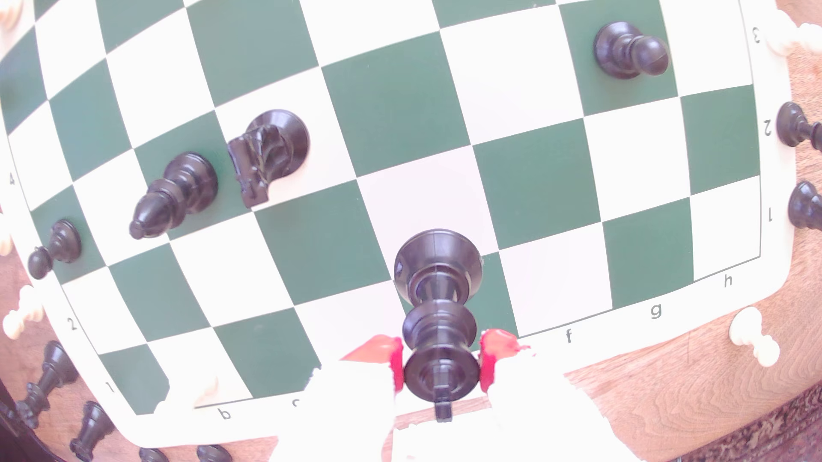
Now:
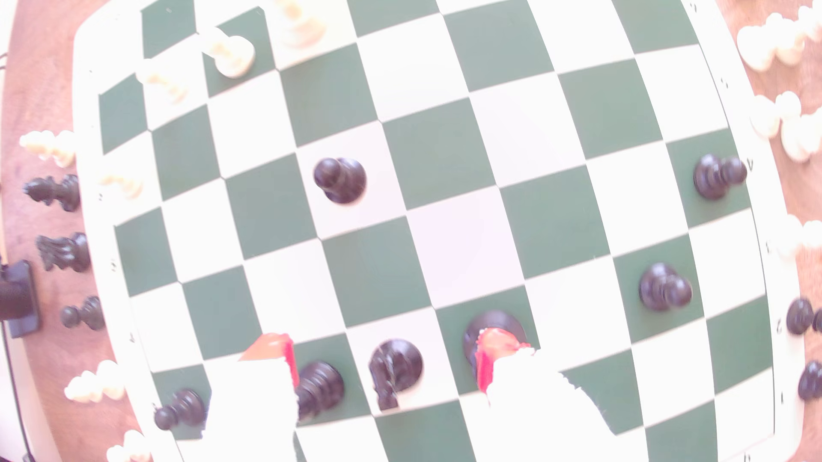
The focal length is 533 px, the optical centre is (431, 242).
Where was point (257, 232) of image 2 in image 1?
[118, 17]
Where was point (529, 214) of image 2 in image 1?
out of view
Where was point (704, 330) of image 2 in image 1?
[677, 111]
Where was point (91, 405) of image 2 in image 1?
out of view
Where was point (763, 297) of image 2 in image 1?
[749, 88]
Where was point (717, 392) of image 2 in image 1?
[693, 191]
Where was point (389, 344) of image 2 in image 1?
[267, 117]
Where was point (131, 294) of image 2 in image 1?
[9, 133]
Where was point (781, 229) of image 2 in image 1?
[769, 17]
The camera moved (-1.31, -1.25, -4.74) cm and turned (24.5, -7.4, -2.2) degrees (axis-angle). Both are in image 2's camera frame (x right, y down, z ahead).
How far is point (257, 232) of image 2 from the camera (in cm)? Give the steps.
In image 1: (118, 17)
Lens distortion: too large to triangulate
Depth by eye ≈ 21.1 cm
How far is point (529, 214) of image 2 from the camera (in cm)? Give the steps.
In image 1: out of view, so can't triangulate
Depth by eye ≈ 20.2 cm
